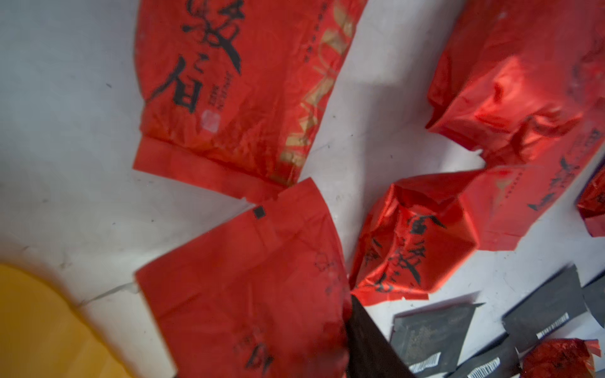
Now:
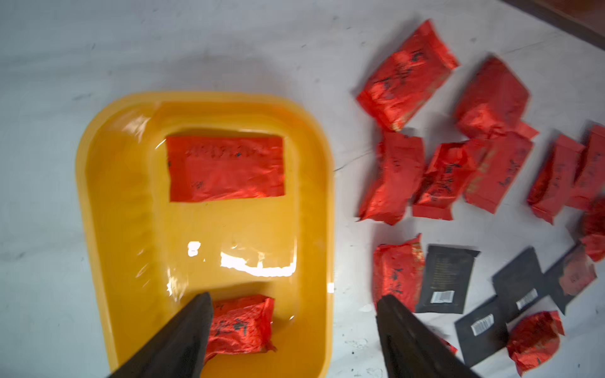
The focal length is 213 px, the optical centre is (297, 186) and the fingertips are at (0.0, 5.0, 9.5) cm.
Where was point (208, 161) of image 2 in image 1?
out of view
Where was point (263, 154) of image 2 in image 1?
out of view
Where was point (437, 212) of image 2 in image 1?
[394, 296]
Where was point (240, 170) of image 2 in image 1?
out of view
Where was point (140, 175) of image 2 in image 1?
out of view
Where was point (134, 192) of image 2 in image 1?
out of view
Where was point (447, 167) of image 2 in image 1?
[415, 222]
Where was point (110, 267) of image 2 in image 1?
out of view
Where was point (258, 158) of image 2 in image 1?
out of view
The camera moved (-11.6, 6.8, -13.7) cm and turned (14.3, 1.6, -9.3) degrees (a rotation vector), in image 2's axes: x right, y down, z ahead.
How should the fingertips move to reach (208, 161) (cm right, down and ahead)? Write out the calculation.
Match in image 1: out of view, so can't triangulate
Depth by eye ≈ 18.6 cm
Right of the camera ≈ -7.7 cm
Down from the camera ≈ -2.0 cm
Offset = (right, down, depth) - fingertips = (-7.7, -2.0, 18.6) - (0.0, 5.0, 9.5) = (-7.7, -7.0, 9.1) cm
If I closed now, would that point be between the fingertips? no
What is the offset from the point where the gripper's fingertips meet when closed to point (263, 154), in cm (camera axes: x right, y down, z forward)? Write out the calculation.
Match in image 1: out of view, so can't triangulate
Depth by eye ≈ 20.2 cm
Right of the camera ≈ -3.2 cm
Down from the camera ≈ -2.8 cm
Offset = (right, down, depth) - fingertips = (-3.2, -2.8, 20.2) - (0.0, 5.0, 9.5) = (-3.2, -7.8, 10.7) cm
If I closed now, would that point be between the fingertips? no
